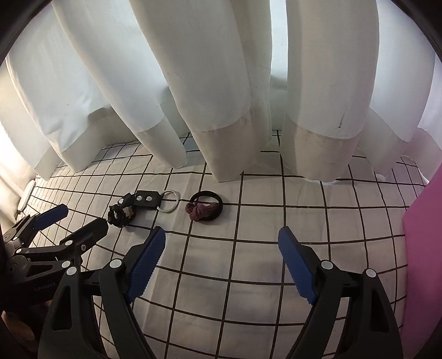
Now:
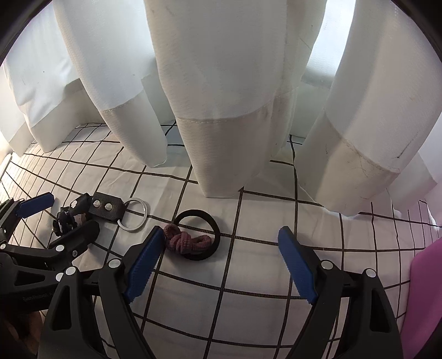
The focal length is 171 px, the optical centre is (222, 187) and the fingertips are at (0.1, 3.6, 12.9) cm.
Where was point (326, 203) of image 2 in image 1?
[305, 174]
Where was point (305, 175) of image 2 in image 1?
[286, 157]
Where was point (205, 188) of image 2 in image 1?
[216, 176]
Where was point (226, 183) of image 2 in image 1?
[230, 170]
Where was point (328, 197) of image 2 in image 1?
[304, 169]
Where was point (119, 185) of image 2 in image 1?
[154, 184]
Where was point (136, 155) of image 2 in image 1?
[165, 162]
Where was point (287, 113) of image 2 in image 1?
[264, 116]
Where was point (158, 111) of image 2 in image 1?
[175, 128]
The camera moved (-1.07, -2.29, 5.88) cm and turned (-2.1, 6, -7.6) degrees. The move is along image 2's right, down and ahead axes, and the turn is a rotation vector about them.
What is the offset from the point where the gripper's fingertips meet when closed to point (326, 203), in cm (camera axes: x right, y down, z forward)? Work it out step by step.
Same point in image 1: (305, 174)
Lens distortion: too large to triangulate
Depth ≈ 12.1 cm
Right of the camera ≈ 8.5 cm
Down from the camera ≈ 1.3 cm
Offset = (right, down, depth) − fingertips = (8.5, 1.3, 12.1) − (0.1, 3.6, 12.9) = (8.4, -2.3, -0.8) cm
Would the fingertips close on that exact spot? no
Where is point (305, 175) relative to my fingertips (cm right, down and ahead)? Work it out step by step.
Same point in image 1: (286, 157)
Lens distortion: small
Without the rotation = (286, 157) rotated by (2.1, -6, 7.6) degrees = (270, 159)
Shift in x = 270 − 305 = -35 px
Pixels from centre = 270 − 222 = 48 px
Depth = (focal length × move right − pixels from centre × move ahead) / shift = (171 × (-1.07) − 48 × 5.88) / (-35) = (-182.97 − 282.24) / (-35) = -465.21 / (-35) = 13.3 cm
Right of the camera ≈ 7.2 cm
Down from the camera ≈ -1.0 cm
Offset = (right, down, depth) − fingertips = (7.2, -1.0, 13.3) − (0.1, 3.6, 12.9) = (7.1, -4.6, 0.4) cm
Would the fingertips close on that exact spot? no
